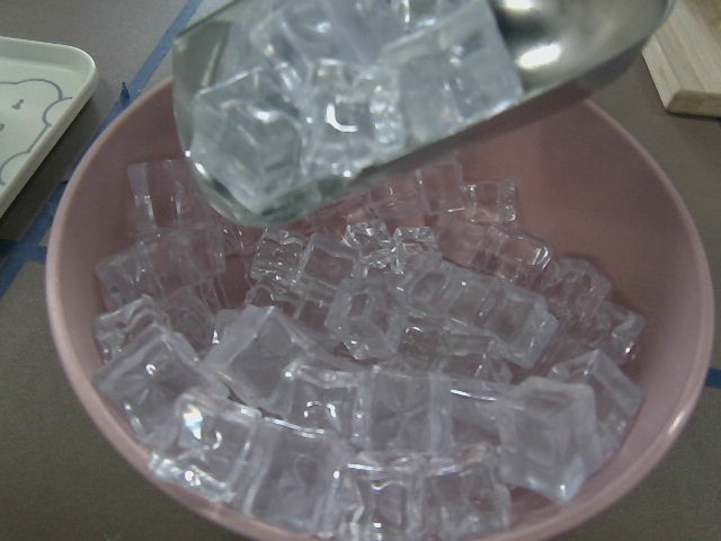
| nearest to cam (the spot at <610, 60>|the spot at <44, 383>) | the spot at <610, 60> |
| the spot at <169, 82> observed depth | 193 millimeters |
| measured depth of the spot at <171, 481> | 115 millimeters |
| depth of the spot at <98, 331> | 148 millimeters |
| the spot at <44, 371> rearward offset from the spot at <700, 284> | 58 millimeters |
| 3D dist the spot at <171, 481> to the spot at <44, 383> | 146 millimeters |
